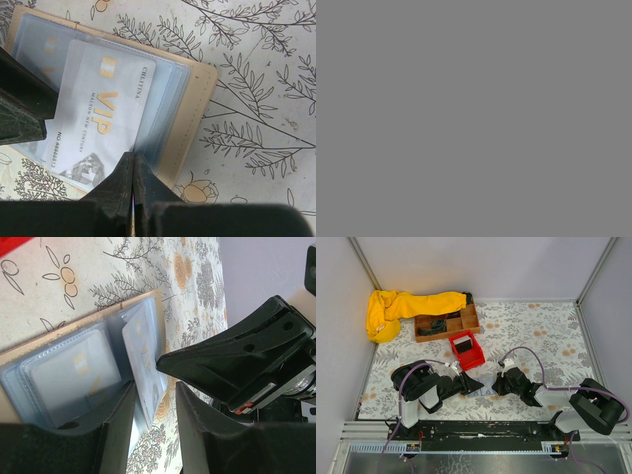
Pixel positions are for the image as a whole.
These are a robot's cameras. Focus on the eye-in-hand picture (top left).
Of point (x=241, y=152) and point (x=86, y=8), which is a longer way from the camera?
point (x=86, y=8)
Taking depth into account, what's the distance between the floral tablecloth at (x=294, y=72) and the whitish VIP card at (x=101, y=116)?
approx. 10.7cm
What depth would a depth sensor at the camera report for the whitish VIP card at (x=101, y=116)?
approx. 15.4cm
